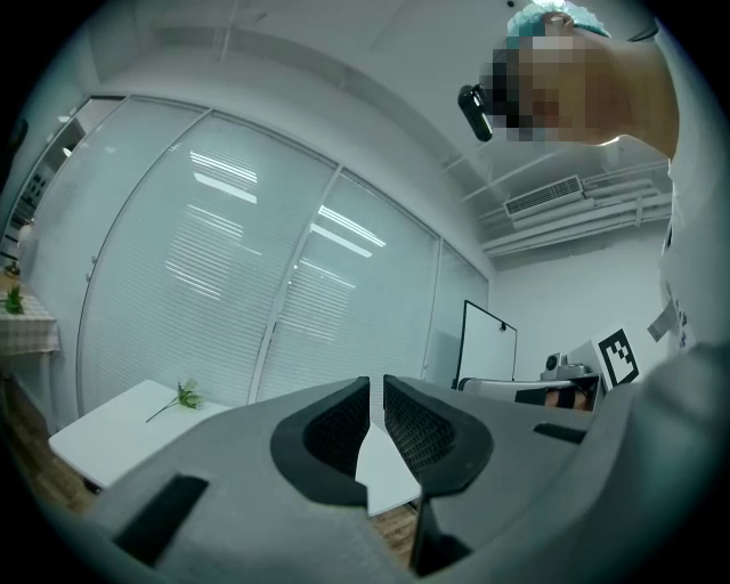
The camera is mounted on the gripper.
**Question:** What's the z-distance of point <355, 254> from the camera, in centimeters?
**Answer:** 106.7 centimeters, roughly.

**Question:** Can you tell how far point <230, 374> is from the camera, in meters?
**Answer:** I'd estimate 0.637 meters.

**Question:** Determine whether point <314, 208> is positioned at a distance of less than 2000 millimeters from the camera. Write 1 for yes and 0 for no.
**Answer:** 1

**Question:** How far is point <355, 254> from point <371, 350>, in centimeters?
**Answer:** Roughly 60.8 centimeters.

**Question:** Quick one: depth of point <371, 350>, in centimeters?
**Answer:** Roughly 103.0 centimeters.

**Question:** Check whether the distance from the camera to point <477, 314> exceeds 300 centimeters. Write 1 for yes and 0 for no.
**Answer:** 0

